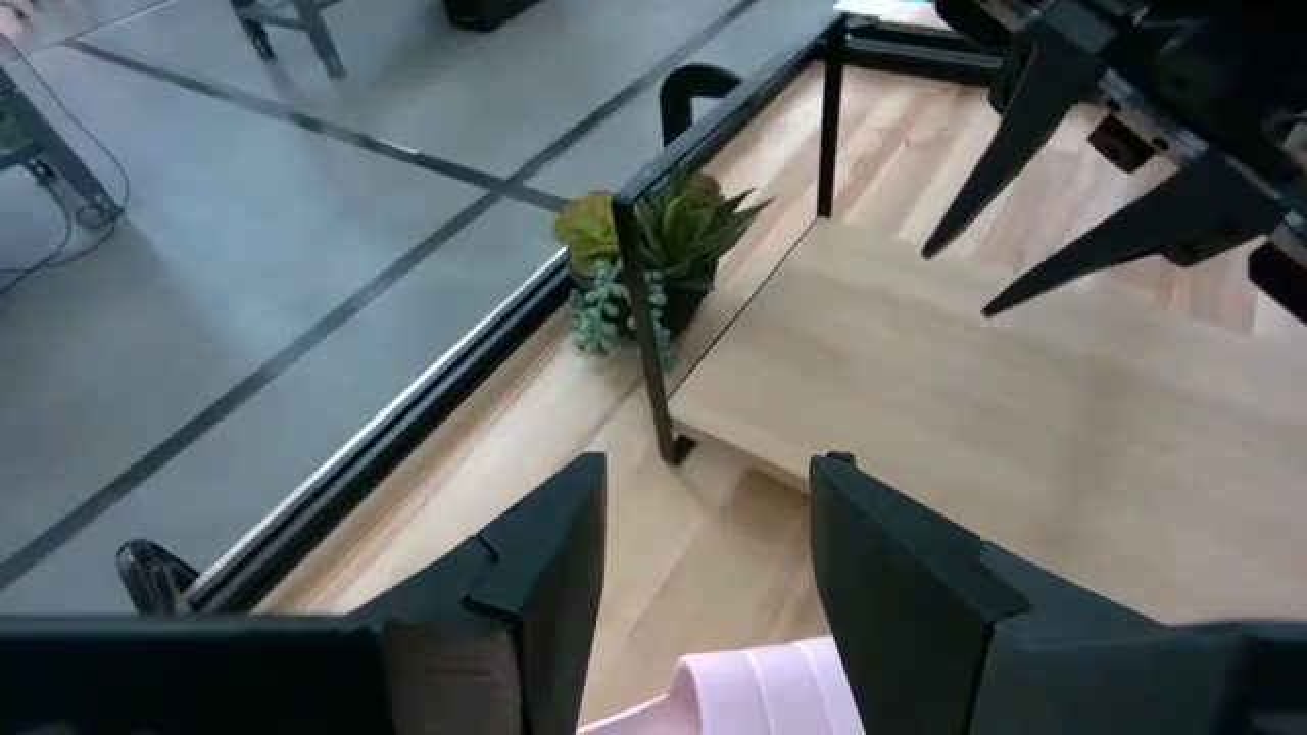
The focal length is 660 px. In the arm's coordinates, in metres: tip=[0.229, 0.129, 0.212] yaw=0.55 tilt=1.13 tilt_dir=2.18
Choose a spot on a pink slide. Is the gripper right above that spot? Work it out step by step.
Pink slide: at (768, 691)
Spot straight below the gripper: below the image
Offset right in the image ~ 0.010 m
Offset up in the image ~ 0.024 m
Image right, in the arm's axes = (cos(yaw), sin(yaw)) = (cos(0.55), sin(0.55)) = (0.853, 0.523)
Image up, in the arm's axes = (-sin(yaw), cos(yaw)) = (-0.523, 0.853)
Move = offset right * image right + offset up * image up = 0.010 * (0.853, 0.523) + 0.024 * (-0.523, 0.853) = (-0.004, 0.026) m
Goal = tip + move = (0.229, 0.129) + (-0.004, 0.026) = (0.225, 0.155) m
Distance to move = sqrt((-0.004)**2 + 0.026**2) = 0.026 m
Lined up (within 0.02 m)? 0.026 >= 0.02, so no
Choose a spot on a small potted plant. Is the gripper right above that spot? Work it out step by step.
Small potted plant: at (691, 221)
Spot straight below the gripper: below the image
Offset right in the image ~ -0.007 m
Offset up in the image ~ 0.270 m
Image right, in the arm's axes = (cos(yaw), sin(yaw)) = (cos(0.55), sin(0.55)) = (0.853, 0.523)
Image up, in the arm's axes = (-sin(yaw), cos(yaw)) = (-0.523, 0.853)
Move = offset right * image right + offset up * image up = -0.007 * (0.853, 0.523) + 0.270 * (-0.523, 0.853) = (-0.147, 0.227) m
Goal = tip + move = (0.229, 0.129) + (-0.147, 0.227) = (0.082, 0.356) m
Distance to move = sqrt((-0.147)**2 + 0.227**2) = 0.270 m
Lined up (within 0.02 m)? 0.270 >= 0.02, so no
